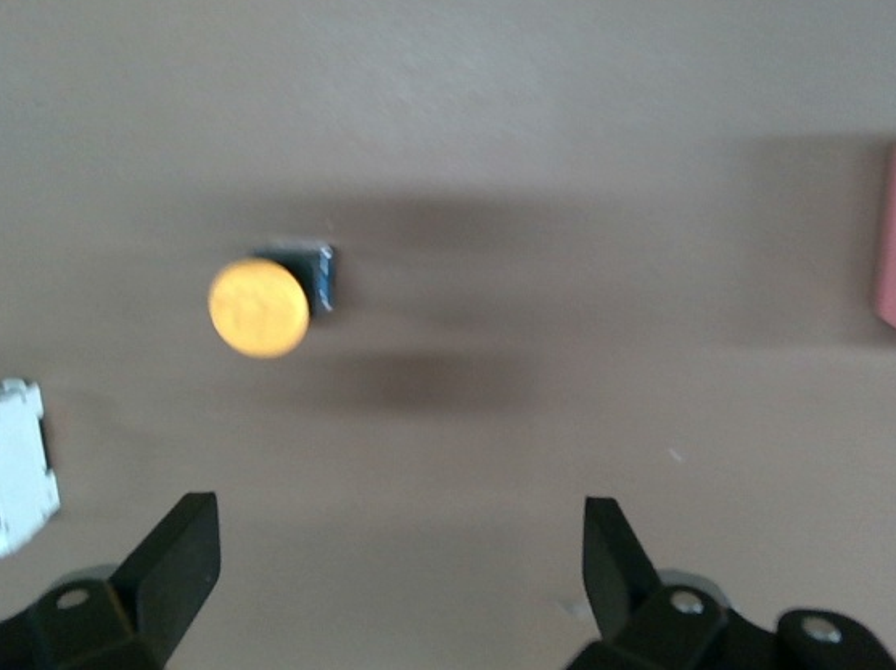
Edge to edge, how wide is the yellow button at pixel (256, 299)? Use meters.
0.039 meters
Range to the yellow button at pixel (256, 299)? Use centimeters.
24.6 centimeters
